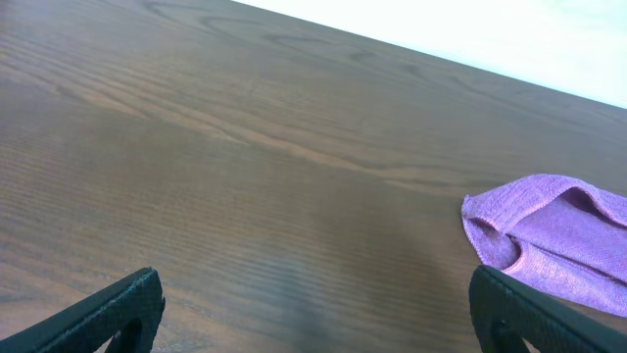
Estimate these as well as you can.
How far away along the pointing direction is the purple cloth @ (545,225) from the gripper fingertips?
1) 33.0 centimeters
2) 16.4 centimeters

2

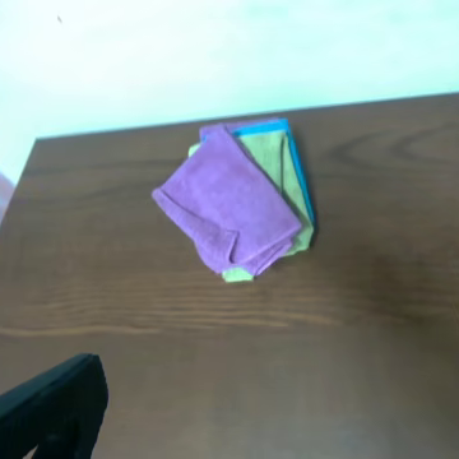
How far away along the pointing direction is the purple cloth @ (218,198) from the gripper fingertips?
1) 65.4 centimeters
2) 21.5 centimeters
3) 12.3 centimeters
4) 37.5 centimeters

4

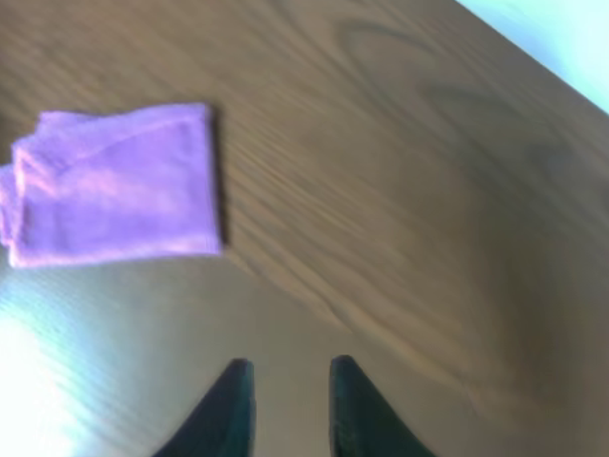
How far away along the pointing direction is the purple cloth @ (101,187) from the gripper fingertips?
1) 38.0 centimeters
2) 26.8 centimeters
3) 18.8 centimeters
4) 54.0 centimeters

2

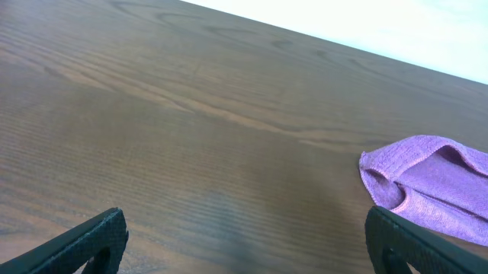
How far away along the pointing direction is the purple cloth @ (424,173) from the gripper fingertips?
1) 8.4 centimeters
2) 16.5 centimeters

2

